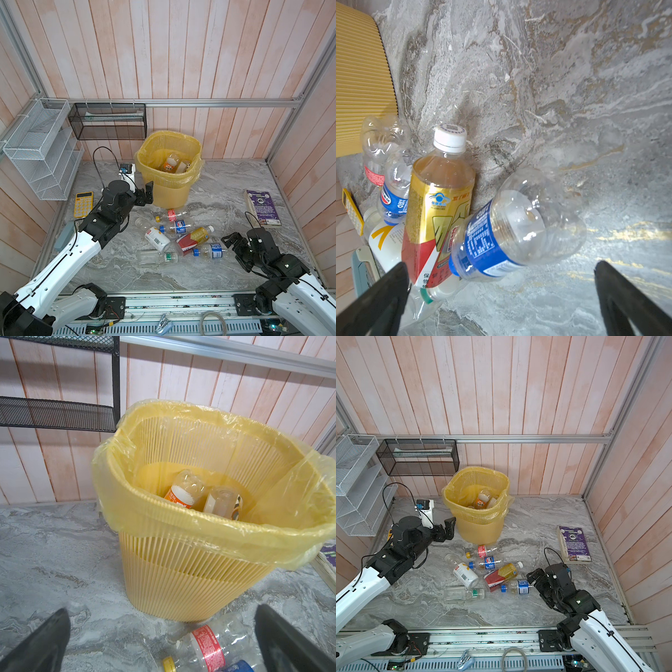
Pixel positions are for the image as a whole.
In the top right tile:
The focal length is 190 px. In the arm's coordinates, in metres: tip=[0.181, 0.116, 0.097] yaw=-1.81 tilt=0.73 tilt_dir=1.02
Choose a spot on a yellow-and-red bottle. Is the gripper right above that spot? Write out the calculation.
Yellow-and-red bottle: pixel (434, 203)
Going straight down, the gripper lands at: (562, 209)
Offset right in the image ~ -0.101 m
Offset up in the image ~ -0.005 m, after correcting for the viewing angle (in raw pixels, the point is above the landing spot)
Image right, in the arm's axes = (cos(yaw), sin(yaw)) = (cos(-1.81), sin(-1.81)) = (-0.237, -0.972)
Image up, in the arm's axes = (-sin(yaw), cos(yaw)) = (0.972, -0.237)
Move = offset right * image right + offset up * image up = -0.101 * (-0.237, -0.972) + (-0.005) * (0.972, -0.237) = (0.019, 0.099) m
New position = tip + move = (0.181, 0.116) + (0.019, 0.099) = (0.200, 0.215) m
Distance to move = sqrt(0.019**2 + 0.099**2) = 0.101 m
Lined up (within 0.02 m)? 0.101 >= 0.02, so no
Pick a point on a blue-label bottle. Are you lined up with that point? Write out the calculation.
Blue-label bottle: pixel (507, 230)
Going straight down, the gripper lands at: (562, 209)
Offset right in the image ~ -0.024 m
Offset up in the image ~ -0.006 m
Image right, in the arm's axes = (cos(yaw), sin(yaw)) = (cos(-1.81), sin(-1.81)) = (-0.237, -0.972)
Image up, in the arm's axes = (-sin(yaw), cos(yaw)) = (0.972, -0.237)
Move = offset right * image right + offset up * image up = -0.024 * (-0.237, -0.972) + (-0.006) * (0.972, -0.237) = (0.000, 0.025) m
New position = tip + move = (0.181, 0.116) + (0.000, 0.025) = (0.181, 0.141) m
Distance to move = sqrt(0.000**2 + 0.025**2) = 0.025 m
Lined up (within 0.02 m)? 0.025 >= 0.02, so no
